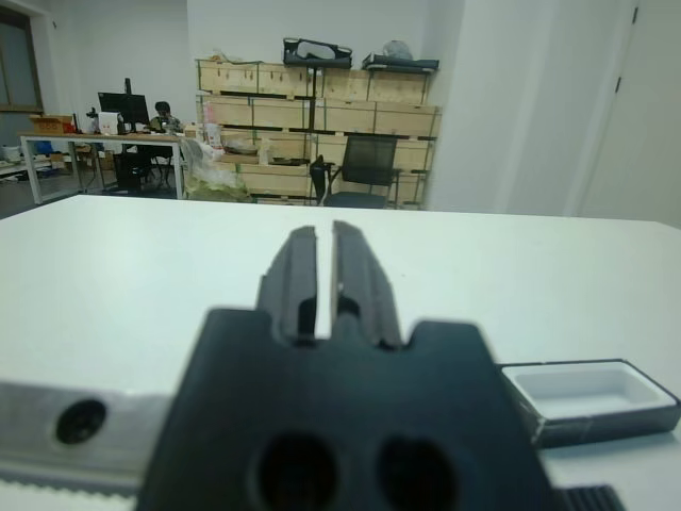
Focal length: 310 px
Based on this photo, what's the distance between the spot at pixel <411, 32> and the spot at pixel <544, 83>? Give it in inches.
roughly 47.4 inches
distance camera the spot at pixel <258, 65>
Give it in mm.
About 2449 millimeters.
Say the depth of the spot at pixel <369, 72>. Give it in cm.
Around 240.9 centimeters.
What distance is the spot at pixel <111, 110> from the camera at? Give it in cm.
Depth: 297.5 centimeters.
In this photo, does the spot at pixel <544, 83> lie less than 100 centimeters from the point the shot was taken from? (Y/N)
N
